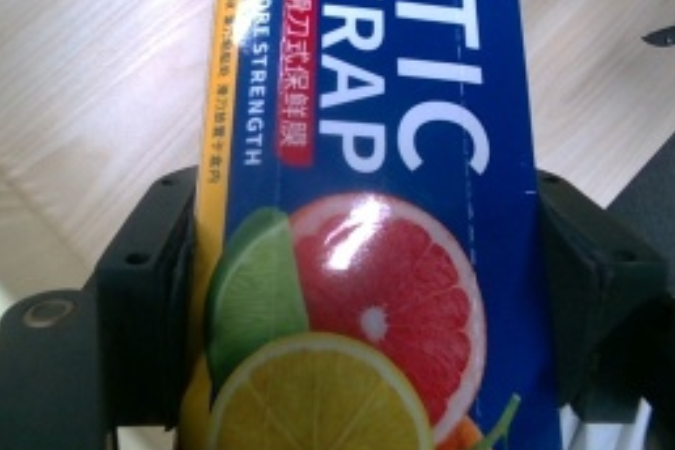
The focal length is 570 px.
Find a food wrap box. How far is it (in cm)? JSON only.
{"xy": [372, 344], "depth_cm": 7.7}
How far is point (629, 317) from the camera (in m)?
0.07
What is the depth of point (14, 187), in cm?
30.0
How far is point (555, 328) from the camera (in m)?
0.08
